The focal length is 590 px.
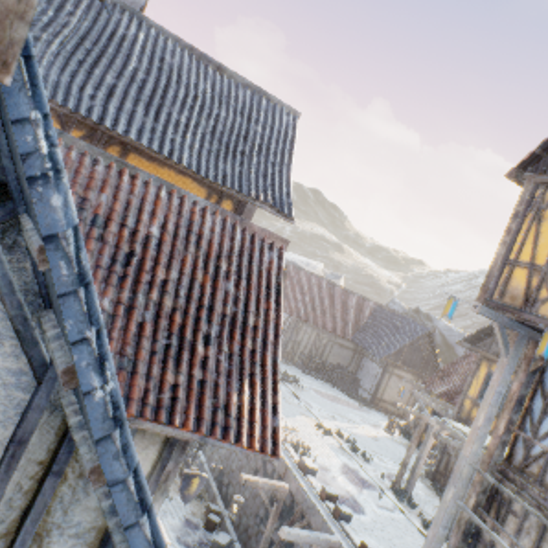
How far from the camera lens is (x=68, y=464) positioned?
303cm

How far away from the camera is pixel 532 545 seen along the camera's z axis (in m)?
11.9

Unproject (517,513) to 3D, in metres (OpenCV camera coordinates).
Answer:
(4.94, 4.74, 12.41)

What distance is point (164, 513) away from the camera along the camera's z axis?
2097cm

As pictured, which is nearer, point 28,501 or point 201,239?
point 28,501

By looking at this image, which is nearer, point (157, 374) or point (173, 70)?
point (157, 374)

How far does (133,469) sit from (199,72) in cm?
1367

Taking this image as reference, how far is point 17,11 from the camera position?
168 centimetres

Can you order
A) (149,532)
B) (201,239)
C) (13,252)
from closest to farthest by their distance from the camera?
(149,532) → (13,252) → (201,239)

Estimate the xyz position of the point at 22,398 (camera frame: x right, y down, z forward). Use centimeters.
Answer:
(-115, 55, 286)

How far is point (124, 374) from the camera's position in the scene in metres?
8.09

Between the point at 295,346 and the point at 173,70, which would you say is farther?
the point at 295,346

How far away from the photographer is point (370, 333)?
40615 millimetres

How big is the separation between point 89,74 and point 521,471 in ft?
40.7

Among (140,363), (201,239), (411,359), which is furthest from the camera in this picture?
(411,359)

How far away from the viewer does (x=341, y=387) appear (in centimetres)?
3927

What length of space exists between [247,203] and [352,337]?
92.5 ft

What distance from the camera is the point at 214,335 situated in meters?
9.36

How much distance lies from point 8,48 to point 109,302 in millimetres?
6977

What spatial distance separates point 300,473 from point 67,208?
19049mm

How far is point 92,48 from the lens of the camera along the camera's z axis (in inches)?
502

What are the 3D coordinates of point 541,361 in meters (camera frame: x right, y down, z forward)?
(5.76, 1.79, 12.76)

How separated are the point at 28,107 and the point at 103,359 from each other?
0.90 m
